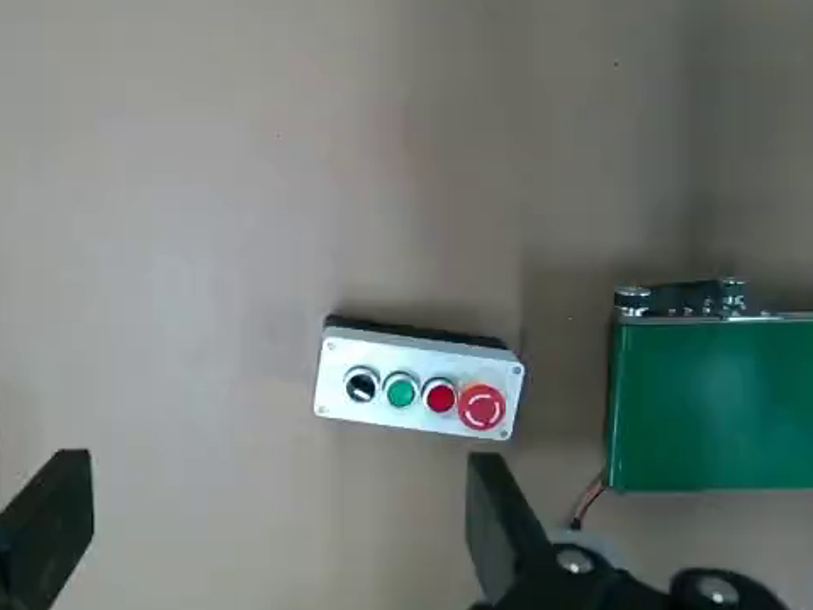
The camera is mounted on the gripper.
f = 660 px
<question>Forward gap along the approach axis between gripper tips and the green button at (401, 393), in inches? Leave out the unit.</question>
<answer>14.9</answer>
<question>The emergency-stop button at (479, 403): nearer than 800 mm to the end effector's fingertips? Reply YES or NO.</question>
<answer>YES</answer>
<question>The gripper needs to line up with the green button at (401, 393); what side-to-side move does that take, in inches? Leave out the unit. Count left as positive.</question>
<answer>-2.8</answer>
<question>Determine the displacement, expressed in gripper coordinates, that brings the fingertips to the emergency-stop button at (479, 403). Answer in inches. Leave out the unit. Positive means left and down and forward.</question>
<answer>-5.2, 4.8, 14.5</answer>
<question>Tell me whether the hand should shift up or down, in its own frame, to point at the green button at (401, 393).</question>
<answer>down</answer>
